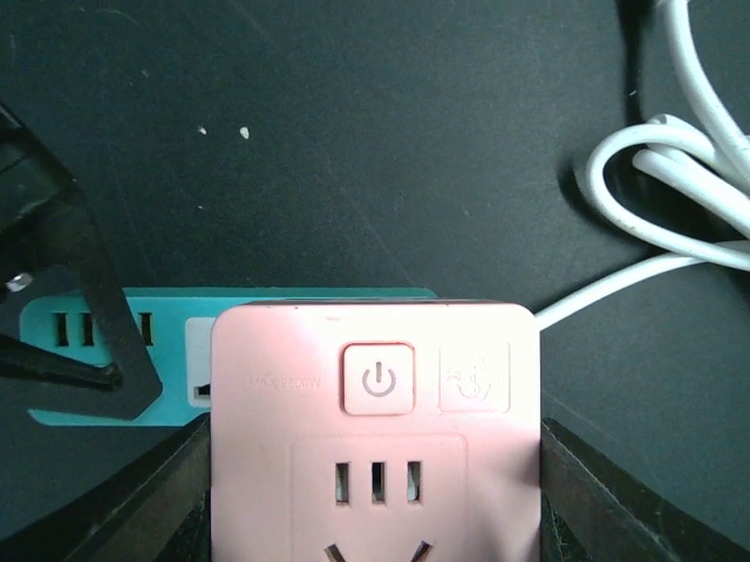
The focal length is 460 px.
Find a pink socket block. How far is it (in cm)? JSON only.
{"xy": [376, 424], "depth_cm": 8.3}
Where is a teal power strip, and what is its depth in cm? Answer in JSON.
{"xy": [48, 316], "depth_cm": 16.7}
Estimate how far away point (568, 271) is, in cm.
19.6
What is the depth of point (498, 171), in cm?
19.3
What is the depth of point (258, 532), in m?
0.081
